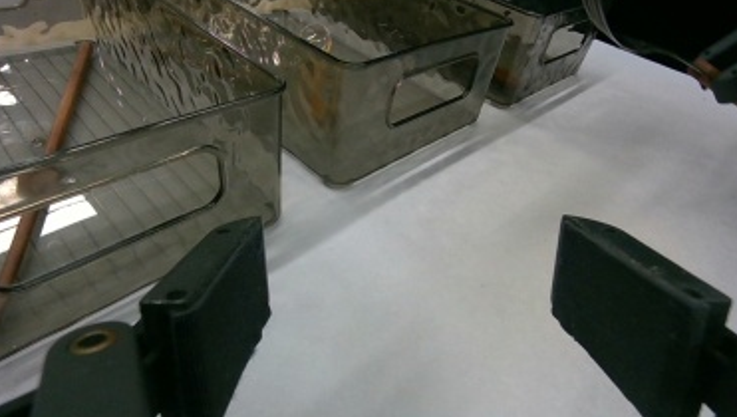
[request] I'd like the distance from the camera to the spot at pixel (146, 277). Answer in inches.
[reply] I'd say 7.1 in.
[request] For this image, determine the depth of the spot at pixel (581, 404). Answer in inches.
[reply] Somewhere near 6.8 in.
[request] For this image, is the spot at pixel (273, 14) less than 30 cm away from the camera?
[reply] No.
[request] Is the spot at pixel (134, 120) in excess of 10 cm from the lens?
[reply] Yes.
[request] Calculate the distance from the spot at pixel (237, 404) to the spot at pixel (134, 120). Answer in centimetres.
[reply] I'd say 20.0 cm.
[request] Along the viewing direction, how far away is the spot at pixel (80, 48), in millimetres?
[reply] The camera is 323 mm from the spot at pixel (80, 48).
